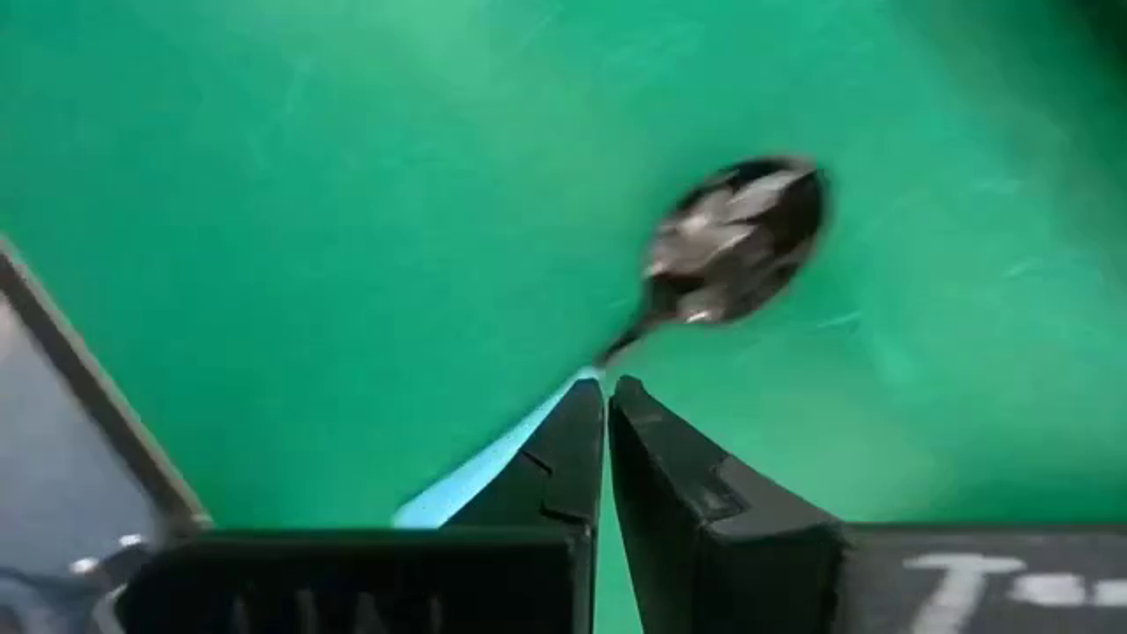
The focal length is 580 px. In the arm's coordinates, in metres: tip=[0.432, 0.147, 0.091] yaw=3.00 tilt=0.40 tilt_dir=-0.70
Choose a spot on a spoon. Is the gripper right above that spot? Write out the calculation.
Spoon: pixel (736, 236)
Going straight down, the gripper lands at: (684, 331)
Error right in the image ≈ 0.017 m
Error up in the image ≈ 0.033 m
Image right, in the arm's axes = (cos(yaw), sin(yaw)) = (cos(3.00), sin(3.00)) = (-0.990, 0.141)
Image up, in the arm's axes = (-sin(yaw), cos(yaw)) = (-0.141, -0.990)
Move = error right · image right + error up · image up = 0.017 · (-0.990, 0.141) + 0.033 · (-0.141, -0.990) = (-0.021, -0.030) m
Goal = tip + move = (0.432, 0.147) + (-0.021, -0.030) = (0.411, 0.117) m
Length of the move = √((-0.021)² + (-0.030)²) = 0.037 m
Lined up (within 0.02 m)? 0.037 ≥ 0.02, so no
